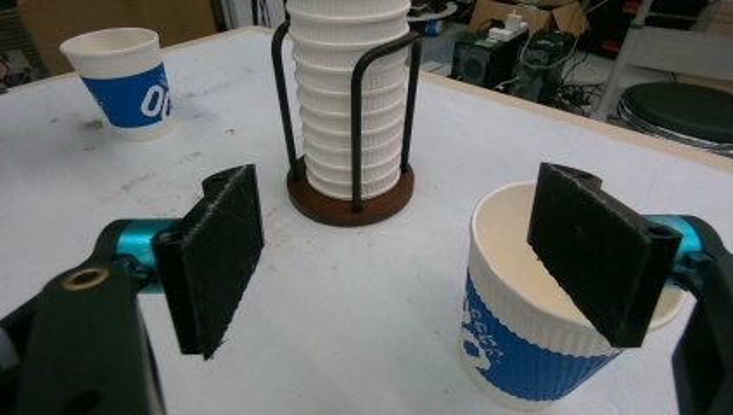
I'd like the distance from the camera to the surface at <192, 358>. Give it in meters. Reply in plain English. Its depth is about 0.206 m.
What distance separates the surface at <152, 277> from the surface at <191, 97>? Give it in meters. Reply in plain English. It's about 0.456 m.
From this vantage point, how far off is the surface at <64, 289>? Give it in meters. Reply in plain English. The camera is 0.061 m from the surface at <64, 289>.
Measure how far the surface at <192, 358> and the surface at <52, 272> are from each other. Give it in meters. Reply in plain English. My estimate is 0.132 m.
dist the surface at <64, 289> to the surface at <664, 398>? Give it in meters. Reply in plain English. ~0.252 m
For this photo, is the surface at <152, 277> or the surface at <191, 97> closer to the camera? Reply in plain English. Going with the surface at <152, 277>.
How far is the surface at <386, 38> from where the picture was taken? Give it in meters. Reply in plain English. Around 0.225 m.
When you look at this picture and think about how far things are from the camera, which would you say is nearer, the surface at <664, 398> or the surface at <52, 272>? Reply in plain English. Closer: the surface at <664, 398>
